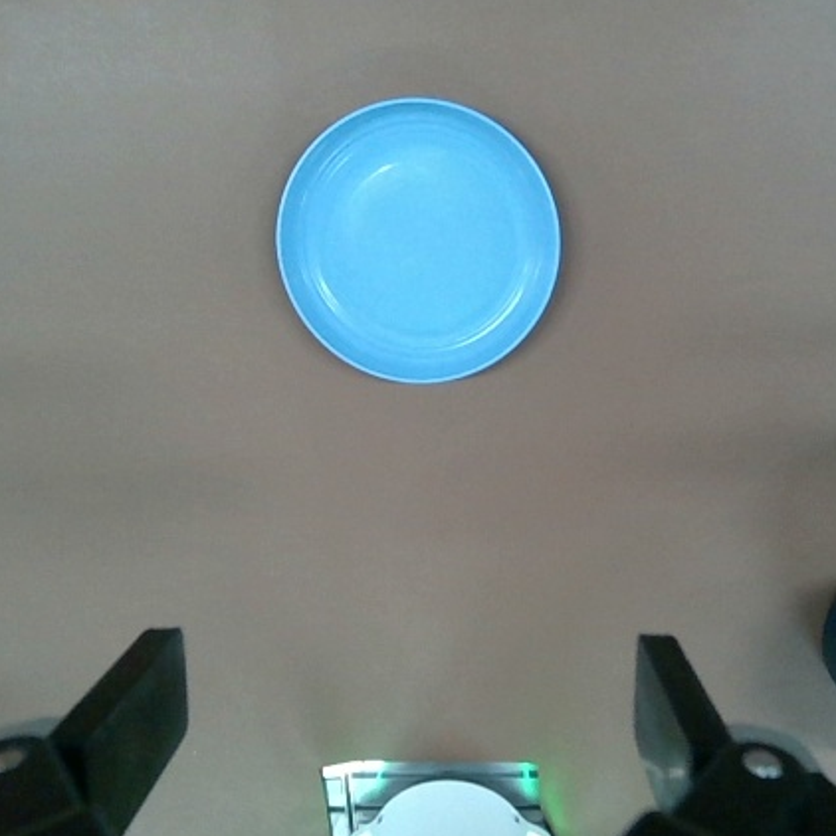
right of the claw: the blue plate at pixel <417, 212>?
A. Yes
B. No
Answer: B
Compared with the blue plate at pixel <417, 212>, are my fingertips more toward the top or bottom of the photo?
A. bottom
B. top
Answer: A
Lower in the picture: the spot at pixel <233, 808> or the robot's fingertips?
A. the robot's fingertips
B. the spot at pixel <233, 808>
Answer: B
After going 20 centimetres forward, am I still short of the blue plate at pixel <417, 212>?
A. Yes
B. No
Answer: A
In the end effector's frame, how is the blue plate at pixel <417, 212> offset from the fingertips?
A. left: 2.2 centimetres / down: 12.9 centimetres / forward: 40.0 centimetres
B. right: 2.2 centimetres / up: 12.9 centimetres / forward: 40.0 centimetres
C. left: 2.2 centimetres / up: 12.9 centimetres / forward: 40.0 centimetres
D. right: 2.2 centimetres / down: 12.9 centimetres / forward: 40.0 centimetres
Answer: C
